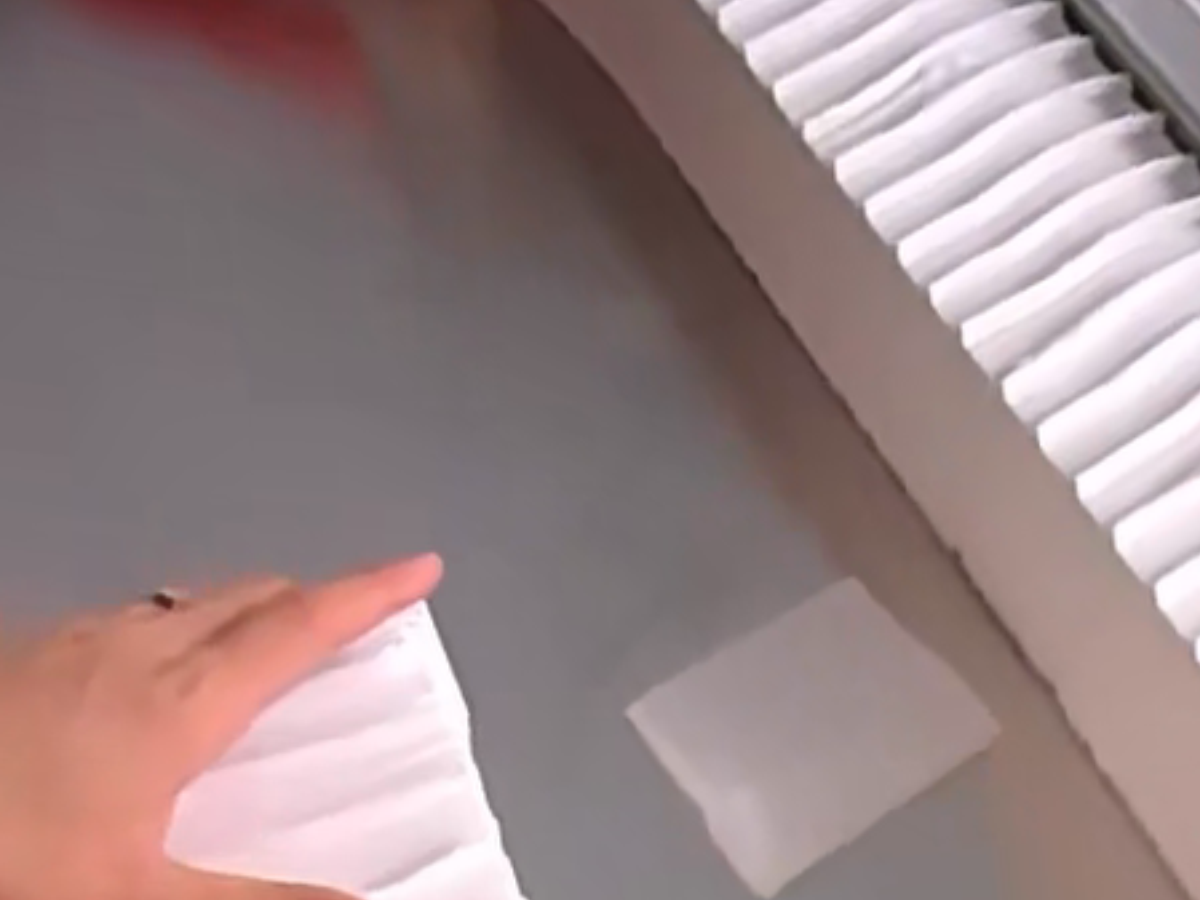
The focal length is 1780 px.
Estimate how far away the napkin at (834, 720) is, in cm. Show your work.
Endpoints: (709, 839), (956, 672)
True size: about 9.2 cm
Size in pixels = sqrt((956 - 709)^2 + (839 - 672)^2) = 298 px
Distance = focal length * true size / size in pixels = 1780 * 9.2 / 298 = 55.0 cm
